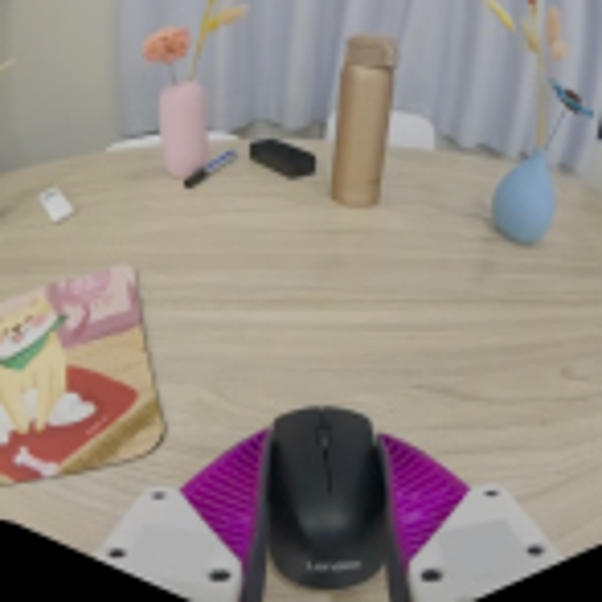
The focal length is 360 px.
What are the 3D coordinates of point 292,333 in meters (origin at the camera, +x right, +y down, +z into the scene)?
(-0.006, 0.025, 0.272)

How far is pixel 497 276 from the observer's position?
344 millimetres

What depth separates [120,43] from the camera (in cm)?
73.7

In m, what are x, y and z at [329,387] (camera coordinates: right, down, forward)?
(0.019, 0.057, 0.234)

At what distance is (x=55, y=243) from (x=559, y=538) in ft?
1.829

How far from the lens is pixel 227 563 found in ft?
0.219

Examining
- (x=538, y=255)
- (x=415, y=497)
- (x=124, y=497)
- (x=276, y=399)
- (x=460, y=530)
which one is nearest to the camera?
(x=460, y=530)

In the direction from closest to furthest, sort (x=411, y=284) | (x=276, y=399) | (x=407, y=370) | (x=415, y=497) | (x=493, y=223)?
(x=415, y=497) → (x=276, y=399) → (x=407, y=370) → (x=411, y=284) → (x=493, y=223)

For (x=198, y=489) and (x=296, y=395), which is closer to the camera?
(x=198, y=489)

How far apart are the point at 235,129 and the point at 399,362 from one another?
0.935 metres

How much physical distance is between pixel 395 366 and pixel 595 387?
0.631 feet

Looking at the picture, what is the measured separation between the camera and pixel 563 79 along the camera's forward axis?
0.810 m

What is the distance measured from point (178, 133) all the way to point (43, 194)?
27.0 centimetres

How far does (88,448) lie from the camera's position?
18.1cm

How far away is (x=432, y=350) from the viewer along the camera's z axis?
0.860 ft

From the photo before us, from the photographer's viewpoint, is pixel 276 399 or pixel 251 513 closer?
pixel 251 513

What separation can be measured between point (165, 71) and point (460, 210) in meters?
0.948

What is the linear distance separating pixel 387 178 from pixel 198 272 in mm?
359

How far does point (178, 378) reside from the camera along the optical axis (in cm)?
23.3

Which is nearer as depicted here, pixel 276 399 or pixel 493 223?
pixel 276 399

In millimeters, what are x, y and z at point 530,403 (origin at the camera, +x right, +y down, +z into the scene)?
(169, 77, 220)

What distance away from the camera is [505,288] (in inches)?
12.95

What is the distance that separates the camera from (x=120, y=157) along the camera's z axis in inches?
23.91
